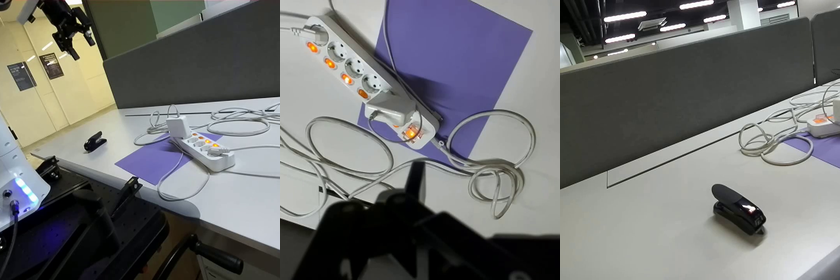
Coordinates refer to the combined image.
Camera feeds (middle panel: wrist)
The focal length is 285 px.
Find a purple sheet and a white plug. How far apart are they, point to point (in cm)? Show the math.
Purple sheet: pixel (456, 51), depth: about 53.0 cm
White plug: pixel (317, 35), depth: about 51.2 cm
Offset in the image plane: about 25.2 cm
Depth offset = 53.0 - 51.2 = 1.8 cm
Total distance = sqrt(offset in the image plane^2 + depth offset^2) = sqrt(25.2^2 + 1.8^2) = 25.3 cm
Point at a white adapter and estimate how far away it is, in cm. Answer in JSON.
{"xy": [392, 109], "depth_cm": 49.0}
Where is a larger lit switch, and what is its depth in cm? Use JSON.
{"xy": [410, 133], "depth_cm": 58.3}
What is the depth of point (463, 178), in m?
0.66
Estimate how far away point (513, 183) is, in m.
0.62
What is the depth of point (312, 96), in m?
0.64
